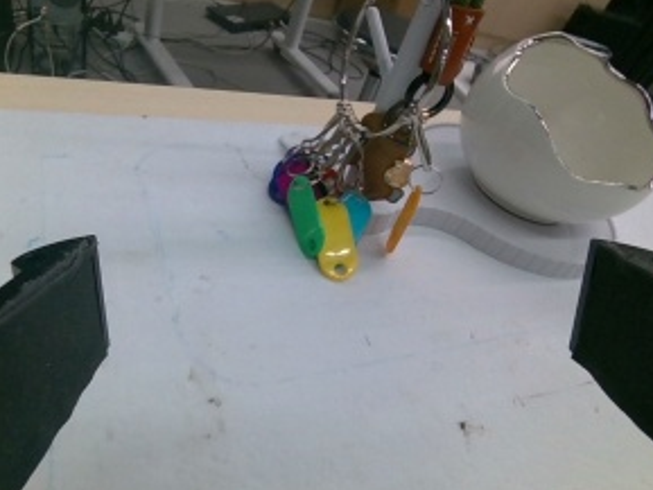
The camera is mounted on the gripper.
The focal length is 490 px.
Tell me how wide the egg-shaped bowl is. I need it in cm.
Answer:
about 12.7 cm
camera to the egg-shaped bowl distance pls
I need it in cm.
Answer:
about 37.6 cm
